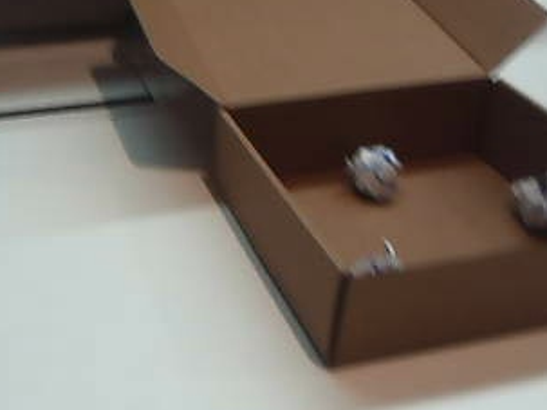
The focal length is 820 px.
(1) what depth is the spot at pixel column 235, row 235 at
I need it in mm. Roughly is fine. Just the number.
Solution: 516
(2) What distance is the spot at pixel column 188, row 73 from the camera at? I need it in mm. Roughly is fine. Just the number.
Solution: 527
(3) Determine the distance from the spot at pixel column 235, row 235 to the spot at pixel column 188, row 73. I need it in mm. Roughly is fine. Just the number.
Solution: 110
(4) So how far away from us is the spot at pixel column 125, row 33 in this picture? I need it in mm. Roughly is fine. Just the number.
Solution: 772
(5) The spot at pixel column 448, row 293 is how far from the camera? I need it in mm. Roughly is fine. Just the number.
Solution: 421
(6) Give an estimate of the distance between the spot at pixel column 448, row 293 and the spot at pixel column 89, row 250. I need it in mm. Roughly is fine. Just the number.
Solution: 211
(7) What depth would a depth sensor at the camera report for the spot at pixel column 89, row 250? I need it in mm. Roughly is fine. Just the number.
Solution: 491
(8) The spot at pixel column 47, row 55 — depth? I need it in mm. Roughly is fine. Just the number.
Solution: 725
